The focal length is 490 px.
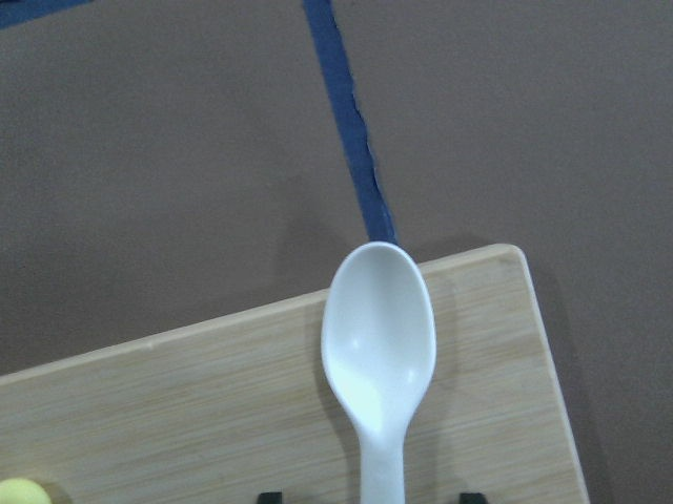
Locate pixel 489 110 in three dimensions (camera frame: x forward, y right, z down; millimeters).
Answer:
(166, 52, -49)

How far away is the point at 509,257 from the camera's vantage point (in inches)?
5.91

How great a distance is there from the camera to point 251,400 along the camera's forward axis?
0.153 meters

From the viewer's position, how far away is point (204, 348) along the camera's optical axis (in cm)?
15.4

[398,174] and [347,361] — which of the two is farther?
[398,174]

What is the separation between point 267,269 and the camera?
16.8 cm

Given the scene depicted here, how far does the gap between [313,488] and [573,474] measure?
80 mm

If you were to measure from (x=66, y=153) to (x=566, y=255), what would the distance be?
0.576ft

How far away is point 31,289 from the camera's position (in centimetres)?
17.1

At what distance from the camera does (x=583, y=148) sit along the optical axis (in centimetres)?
16.5

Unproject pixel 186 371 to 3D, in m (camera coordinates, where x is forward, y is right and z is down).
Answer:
(0.154, -0.047, 0.037)

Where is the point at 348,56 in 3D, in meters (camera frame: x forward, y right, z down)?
(0.167, 0.004, -0.068)

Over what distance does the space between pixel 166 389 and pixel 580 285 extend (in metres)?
0.141

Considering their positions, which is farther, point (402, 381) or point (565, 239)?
point (565, 239)

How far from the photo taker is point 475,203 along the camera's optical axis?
0.546ft

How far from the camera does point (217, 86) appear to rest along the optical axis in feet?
0.552

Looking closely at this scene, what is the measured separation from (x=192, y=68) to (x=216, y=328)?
89mm

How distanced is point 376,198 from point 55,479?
0.454 feet

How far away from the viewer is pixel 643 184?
0.165m

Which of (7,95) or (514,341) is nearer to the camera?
(514,341)

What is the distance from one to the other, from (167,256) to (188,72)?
0.210 feet
